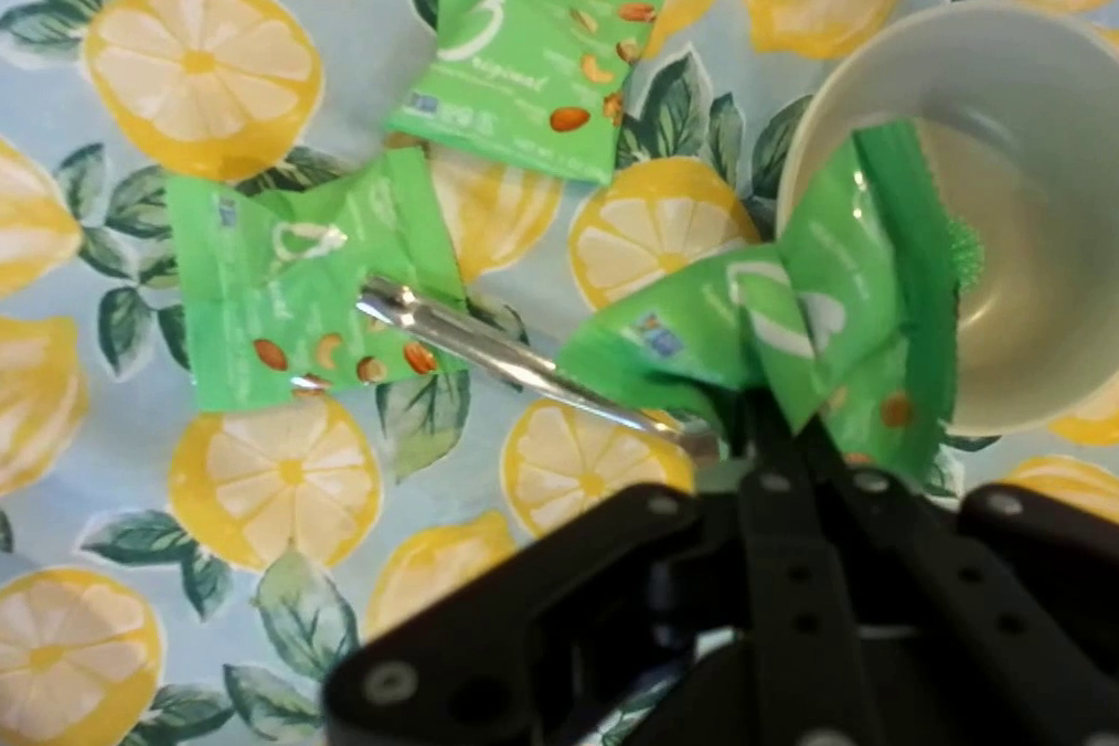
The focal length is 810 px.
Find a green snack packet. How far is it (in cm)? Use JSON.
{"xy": [280, 252], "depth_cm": 28.8}
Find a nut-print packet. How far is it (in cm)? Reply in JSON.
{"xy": [810, 318], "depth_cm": 15.2}
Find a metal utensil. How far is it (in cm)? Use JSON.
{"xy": [441, 326], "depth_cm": 31.1}
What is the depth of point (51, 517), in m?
0.309
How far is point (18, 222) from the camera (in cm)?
29.9
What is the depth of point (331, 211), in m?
0.293
